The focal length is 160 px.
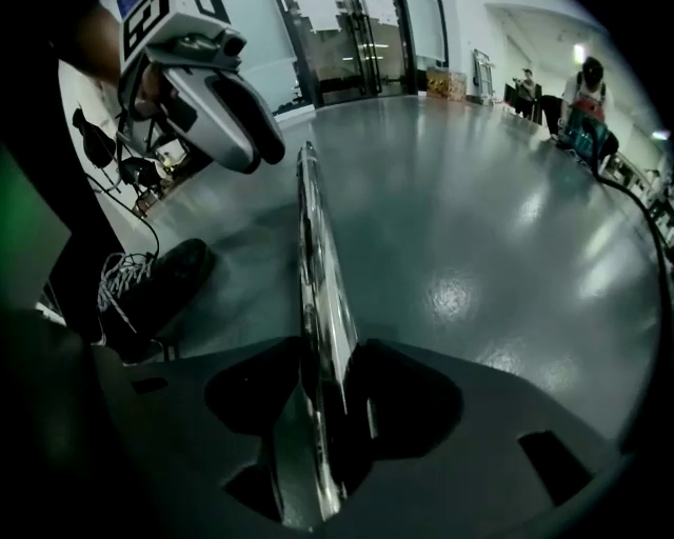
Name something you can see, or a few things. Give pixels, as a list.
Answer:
- tube [316, 274]
- vacuum cleaner [585, 132]

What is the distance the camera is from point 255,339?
0.453 feet

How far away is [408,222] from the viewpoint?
0.170 m

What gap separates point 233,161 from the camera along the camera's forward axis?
9.7 cm
